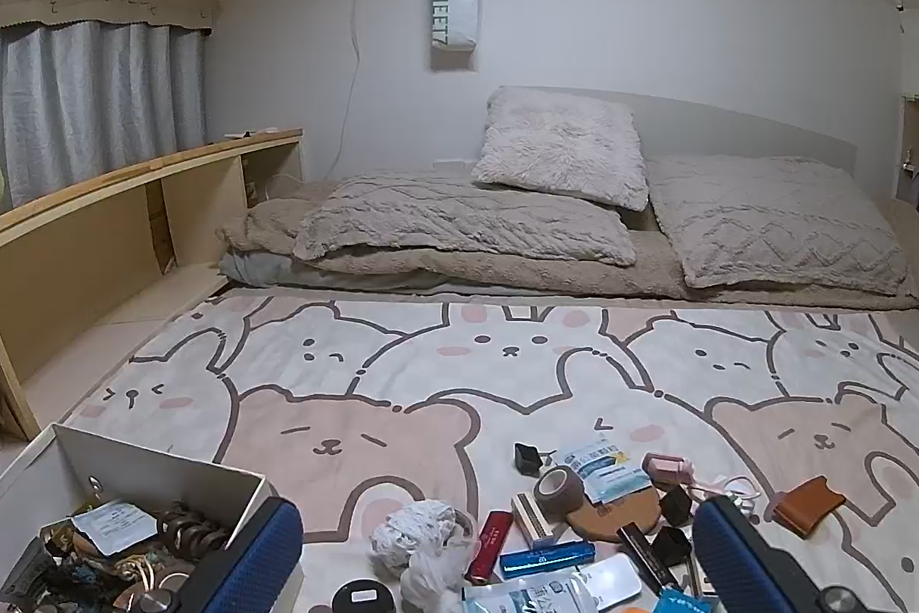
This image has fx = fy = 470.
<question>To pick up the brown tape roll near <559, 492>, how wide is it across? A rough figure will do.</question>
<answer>5cm</answer>
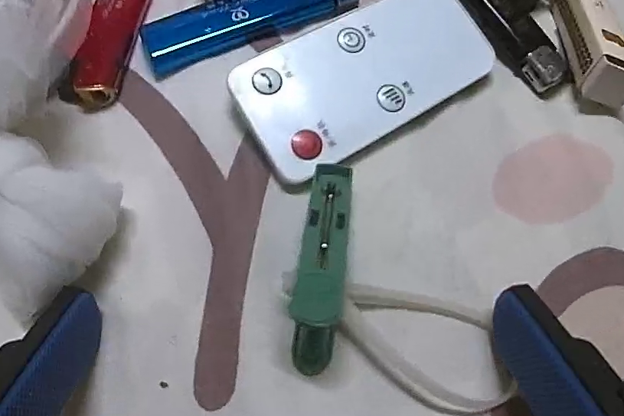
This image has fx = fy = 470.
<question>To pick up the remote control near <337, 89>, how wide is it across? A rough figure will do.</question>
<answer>4cm</answer>
